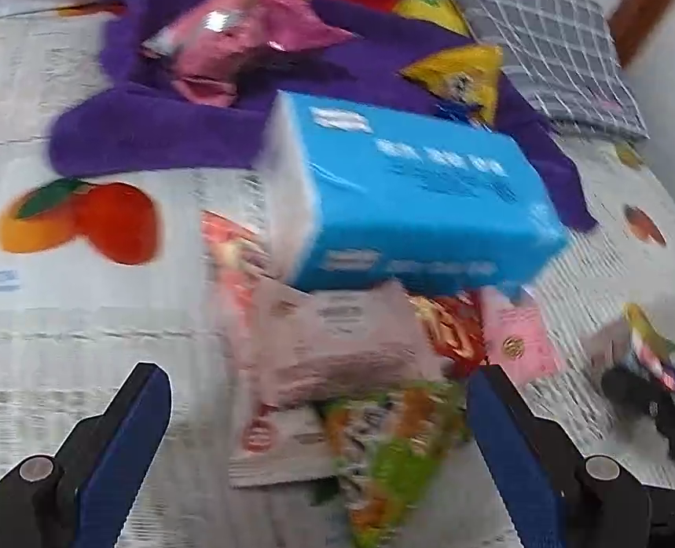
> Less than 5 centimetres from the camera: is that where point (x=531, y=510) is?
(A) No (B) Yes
A
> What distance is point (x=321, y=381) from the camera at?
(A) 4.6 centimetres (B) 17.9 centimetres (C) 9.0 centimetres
B
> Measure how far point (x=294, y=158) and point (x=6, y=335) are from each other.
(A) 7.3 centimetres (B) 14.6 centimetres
B
